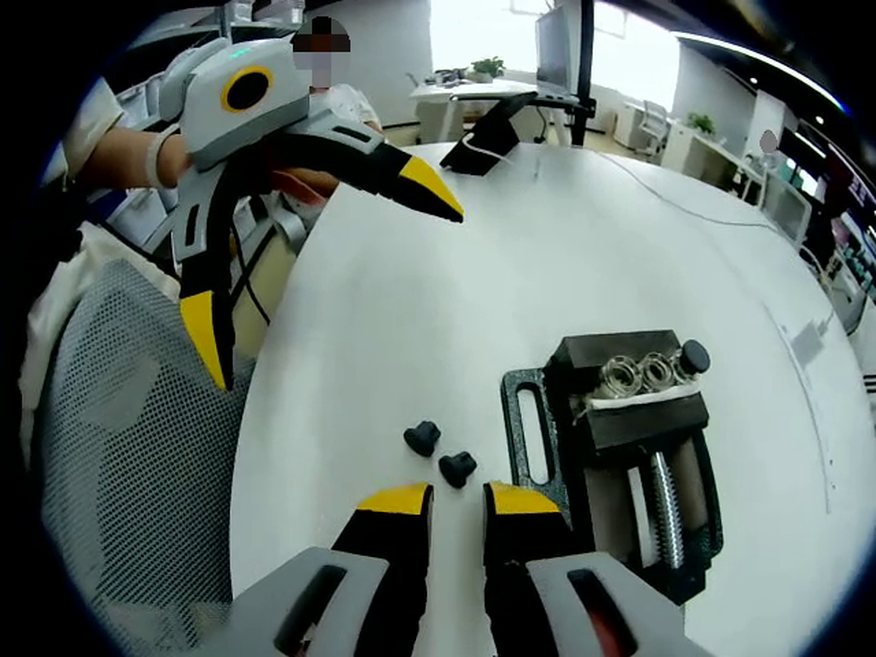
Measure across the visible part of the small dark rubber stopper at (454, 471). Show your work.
Actual size ~ 1.7 cm
Edge pixels: (442, 474), (476, 466)
Apparent size = sqrt((476 - 442)**2 + (474 - 466)**2) = 35 px
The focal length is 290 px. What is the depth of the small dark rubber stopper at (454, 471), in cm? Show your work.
Depth = focal length * actual size / apparent size = 290 * 1.7 / 35 = 14.1 cm
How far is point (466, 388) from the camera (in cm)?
17.5
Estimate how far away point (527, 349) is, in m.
0.189
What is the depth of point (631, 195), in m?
0.339
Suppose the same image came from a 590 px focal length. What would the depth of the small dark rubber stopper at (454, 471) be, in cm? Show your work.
Depth = focal length * actual size / apparent size = 590 * 1.7 / 35 = 28.7 cm
